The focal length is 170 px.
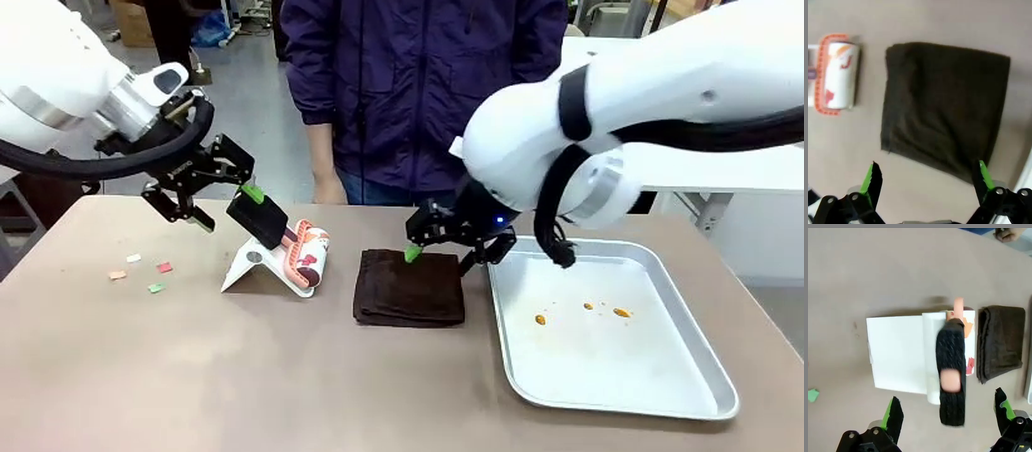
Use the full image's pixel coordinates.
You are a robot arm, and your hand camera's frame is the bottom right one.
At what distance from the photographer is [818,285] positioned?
0.626 ft

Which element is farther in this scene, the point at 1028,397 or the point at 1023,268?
the point at 1028,397

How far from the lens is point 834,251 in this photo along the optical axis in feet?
0.629

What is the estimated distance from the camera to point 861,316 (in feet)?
0.735

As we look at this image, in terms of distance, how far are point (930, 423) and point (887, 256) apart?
12.06 inches

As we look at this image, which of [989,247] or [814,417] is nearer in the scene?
[814,417]

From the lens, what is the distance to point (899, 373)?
222 millimetres

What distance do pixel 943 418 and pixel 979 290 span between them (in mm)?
268

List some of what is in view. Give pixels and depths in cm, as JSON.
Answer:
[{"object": "handle", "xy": [950, 373], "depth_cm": 12.0}]

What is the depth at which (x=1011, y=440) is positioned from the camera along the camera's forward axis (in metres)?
0.070

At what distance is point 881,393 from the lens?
25.3cm

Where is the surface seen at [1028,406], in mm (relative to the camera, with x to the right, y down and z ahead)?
(410, 255, 518)

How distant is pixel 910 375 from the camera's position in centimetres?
21.5

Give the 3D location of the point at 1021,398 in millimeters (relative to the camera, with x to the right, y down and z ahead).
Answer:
(337, 197, 472)

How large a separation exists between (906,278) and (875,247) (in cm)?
6.8

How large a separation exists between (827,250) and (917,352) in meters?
0.187

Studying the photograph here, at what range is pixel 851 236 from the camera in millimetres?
197

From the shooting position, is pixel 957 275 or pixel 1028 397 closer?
pixel 957 275
